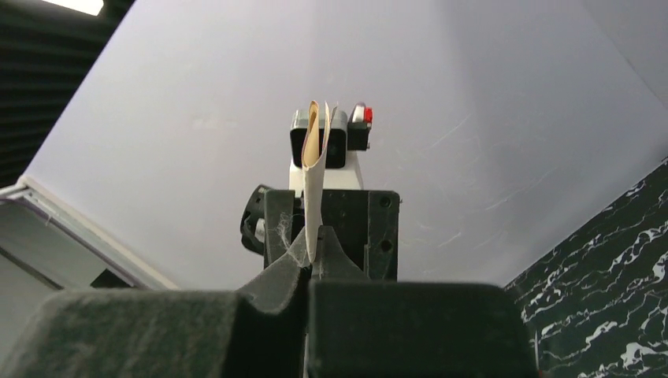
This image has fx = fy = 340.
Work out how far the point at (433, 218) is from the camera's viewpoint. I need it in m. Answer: 0.750 m
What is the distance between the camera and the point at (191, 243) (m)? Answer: 0.795 m
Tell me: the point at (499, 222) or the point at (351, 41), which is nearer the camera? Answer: The point at (351, 41)
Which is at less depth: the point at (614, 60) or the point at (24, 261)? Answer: The point at (614, 60)
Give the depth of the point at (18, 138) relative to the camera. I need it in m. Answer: 2.506 m
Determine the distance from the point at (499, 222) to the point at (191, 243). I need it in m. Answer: 0.698 m
